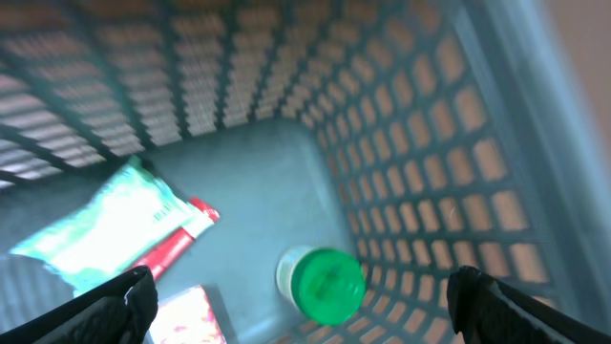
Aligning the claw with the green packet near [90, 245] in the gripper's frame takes 19cm to the left and 10cm down.
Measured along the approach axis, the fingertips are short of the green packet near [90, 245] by 14cm.
